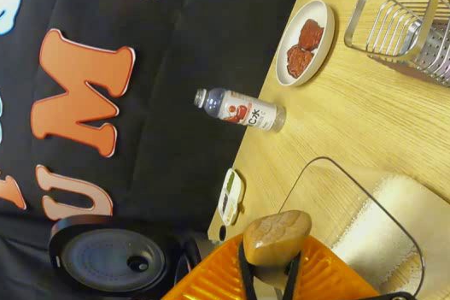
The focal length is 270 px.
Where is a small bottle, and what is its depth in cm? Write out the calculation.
Location: (230, 106)
Edge pixels: (196, 96), (283, 122)
Size in the image = √((283 − 196)² + (122 − 96)²) = 91 px
True size ≈ 18.7 cm
Depth = focal length × true size / size in the image = 270 × 18.7 / 91 = 55.5 cm
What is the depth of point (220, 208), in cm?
81.6
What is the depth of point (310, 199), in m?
0.427
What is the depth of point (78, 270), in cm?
30.2
